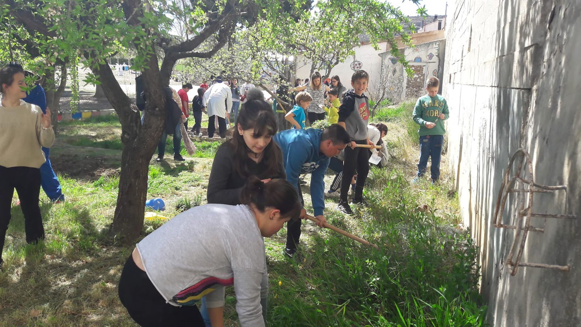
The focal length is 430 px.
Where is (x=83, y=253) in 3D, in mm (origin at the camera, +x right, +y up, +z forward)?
(-1929, -842, 4031)

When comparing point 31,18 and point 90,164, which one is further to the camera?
point 90,164

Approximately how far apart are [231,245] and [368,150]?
410 cm

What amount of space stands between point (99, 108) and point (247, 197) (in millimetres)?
17736

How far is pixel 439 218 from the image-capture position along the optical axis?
14.0ft

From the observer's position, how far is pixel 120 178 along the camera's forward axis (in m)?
4.30

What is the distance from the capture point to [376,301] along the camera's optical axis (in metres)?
2.87

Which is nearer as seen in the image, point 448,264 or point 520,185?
point 520,185

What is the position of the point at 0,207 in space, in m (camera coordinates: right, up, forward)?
(-2.35, -0.35, 3.50)

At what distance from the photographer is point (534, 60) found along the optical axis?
6.57 ft

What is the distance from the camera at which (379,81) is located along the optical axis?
22688mm

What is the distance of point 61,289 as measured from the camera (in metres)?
3.43

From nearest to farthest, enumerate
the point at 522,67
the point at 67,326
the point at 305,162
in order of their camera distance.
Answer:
the point at 522,67
the point at 67,326
the point at 305,162

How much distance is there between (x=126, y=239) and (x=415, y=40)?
1962cm

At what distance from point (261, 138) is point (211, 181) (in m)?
0.42

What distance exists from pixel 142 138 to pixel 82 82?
2573 centimetres

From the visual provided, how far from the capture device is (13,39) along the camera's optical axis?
4.77 meters

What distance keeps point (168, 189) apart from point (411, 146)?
4984 mm

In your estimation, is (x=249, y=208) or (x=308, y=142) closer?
(x=249, y=208)

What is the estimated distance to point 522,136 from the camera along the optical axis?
212 cm

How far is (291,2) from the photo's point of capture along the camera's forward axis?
5.21m

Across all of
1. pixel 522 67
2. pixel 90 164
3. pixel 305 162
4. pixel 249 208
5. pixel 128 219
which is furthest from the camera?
pixel 90 164

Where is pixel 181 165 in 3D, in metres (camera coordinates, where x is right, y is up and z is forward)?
(-2.02, -0.03, 7.98)
